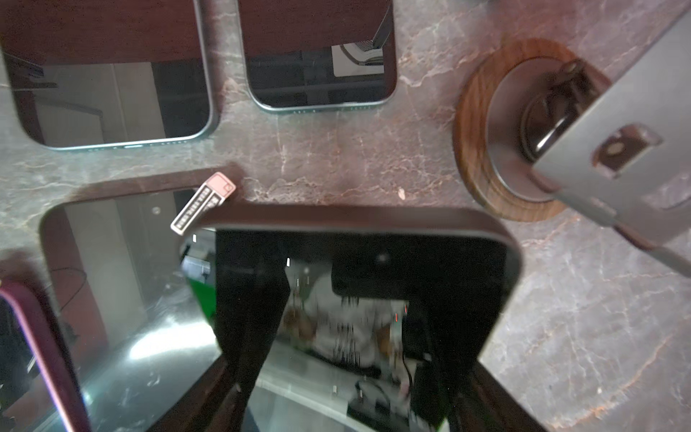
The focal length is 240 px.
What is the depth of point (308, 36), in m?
0.11
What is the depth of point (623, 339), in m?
0.17
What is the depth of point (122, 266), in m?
0.10
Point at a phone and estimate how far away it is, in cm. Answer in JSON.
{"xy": [317, 47], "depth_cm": 10.9}
